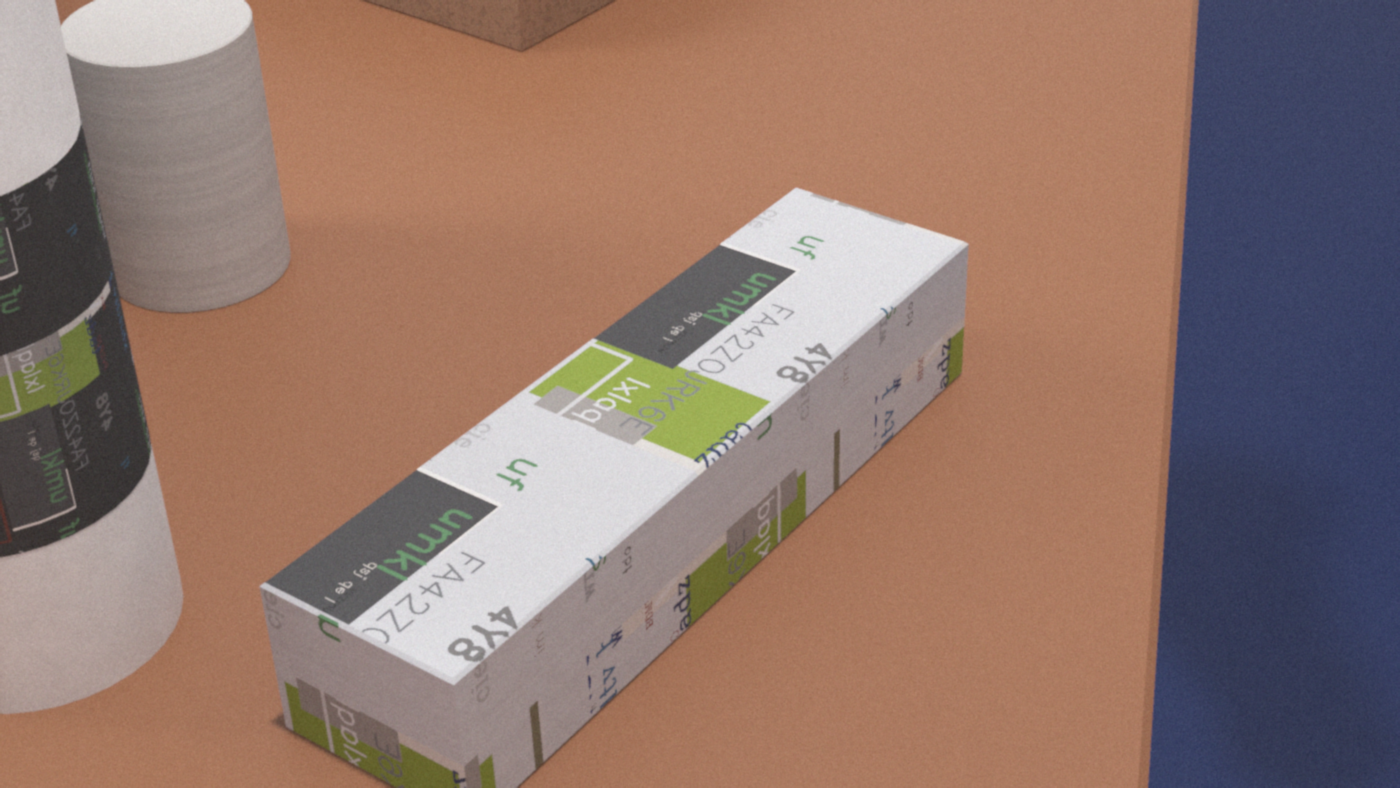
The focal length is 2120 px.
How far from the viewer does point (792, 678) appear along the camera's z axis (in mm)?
434

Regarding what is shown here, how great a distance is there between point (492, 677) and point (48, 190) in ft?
0.39

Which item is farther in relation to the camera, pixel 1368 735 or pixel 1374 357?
pixel 1374 357

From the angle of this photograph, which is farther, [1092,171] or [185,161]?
[1092,171]

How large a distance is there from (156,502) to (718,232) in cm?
19.7

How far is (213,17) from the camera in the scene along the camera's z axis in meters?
0.54

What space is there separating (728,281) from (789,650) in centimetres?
9.3

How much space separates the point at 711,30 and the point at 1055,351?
0.690 ft

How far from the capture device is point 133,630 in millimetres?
437

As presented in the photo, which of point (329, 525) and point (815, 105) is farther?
point (815, 105)

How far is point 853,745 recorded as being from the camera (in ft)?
1.37

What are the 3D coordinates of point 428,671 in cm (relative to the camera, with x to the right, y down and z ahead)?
(-4.9, 5.0, 38.3)

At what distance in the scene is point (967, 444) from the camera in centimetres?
49.9

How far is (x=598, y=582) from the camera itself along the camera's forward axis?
41.0 cm

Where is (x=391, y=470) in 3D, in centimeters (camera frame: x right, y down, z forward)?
(-7.2, 1.8, 49.7)

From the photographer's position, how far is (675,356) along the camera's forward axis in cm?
46.4

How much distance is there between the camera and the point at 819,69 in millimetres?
664
